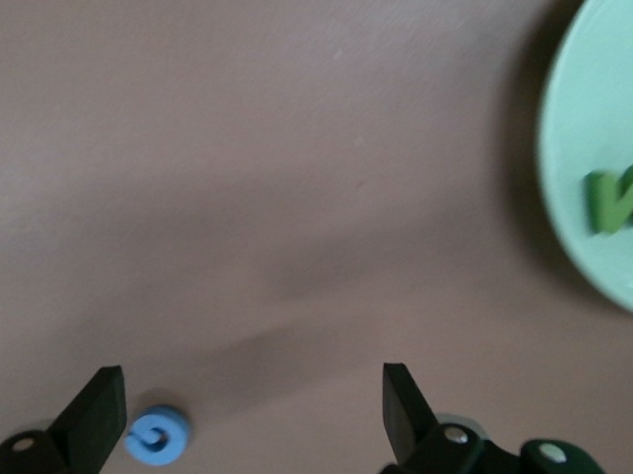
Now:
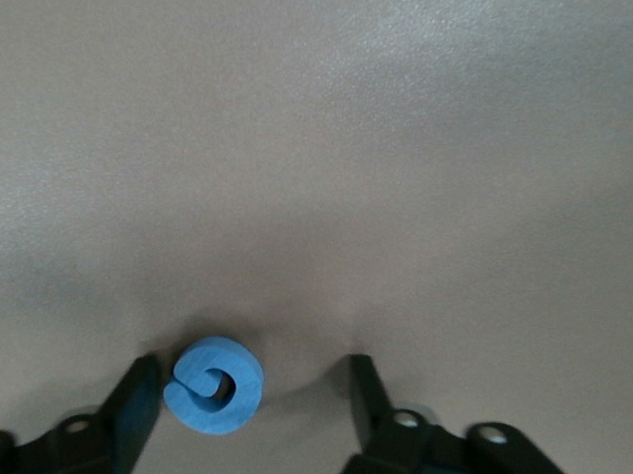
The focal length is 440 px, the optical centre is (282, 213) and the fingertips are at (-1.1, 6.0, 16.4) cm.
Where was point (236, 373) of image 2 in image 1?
[170, 431]
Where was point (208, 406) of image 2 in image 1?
[152, 449]
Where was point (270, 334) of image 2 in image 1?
[207, 401]
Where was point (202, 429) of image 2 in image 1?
[148, 462]
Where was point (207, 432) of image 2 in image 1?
[151, 464]
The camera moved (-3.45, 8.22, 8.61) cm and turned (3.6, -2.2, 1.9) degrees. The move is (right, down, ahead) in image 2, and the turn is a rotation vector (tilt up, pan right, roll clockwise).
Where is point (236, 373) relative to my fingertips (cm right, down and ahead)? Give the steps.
Match in image 1: (170, 431)
Lens distortion: small
With the camera's turn undone = (170, 431) rotated by (-3.6, 2.2, -1.9) degrees = (192, 468)
Disparity in y = 468 - 373 = 95 px
Pixels from centre = 468 - 213 = 255 px
Depth = (focal length · move down - pixels from centre · move ahead) / disparity = (440 · 8.22 - 255 · 8.61) / 95 = (3616.8 - 2195.55) / 95 = 1421.25 / 95 = 15.0 cm
Right of the camera = (x - centre x) · depth / focal length = (236 - 282) · 15.0 / 440 = -1.6 cm
Down from the camera = (y - centre y) · depth / focal length = (373 - 213) · 15.0 / 440 = 5.5 cm
Offset = (right, down, depth) - fingertips = (-1.6, 5.5, 15.0) - (-1.1, 6.0, 16.4) = (-0.5, -0.5, -1.4) cm
Between the fingers? yes
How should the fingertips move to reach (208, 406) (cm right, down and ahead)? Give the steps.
Match in image 1: (152, 449)
Lens distortion: small
With the camera's turn undone = (152, 449) rotated by (-3.6, 2.2, -1.9) degrees = (174, 487)
Disparity in y = 487 - 406 = 81 px
Pixels from centre = 487 - 213 = 274 px
Depth = (focal length · move down - pixels from centre · move ahead) / disparity = (440 · 8.22 - 274 · 8.61) / 81 = (3616.8 - 2359.14) / 81 = 1257.66 / 81 = 15.5 cm
Right of the camera = (x - centre x) · depth / focal length = (208 - 282) · 15.5 / 440 = -2.6 cm
Down from the camera = (y - centre y) · depth / focal length = (406 - 213) · 15.5 / 440 = 6.8 cm
Offset = (right, down, depth) - fingertips = (-2.6, 6.8, 15.5) - (-1.1, 6.0, 16.4) = (-1.5, 0.8, -0.9) cm
Between the fingers? yes
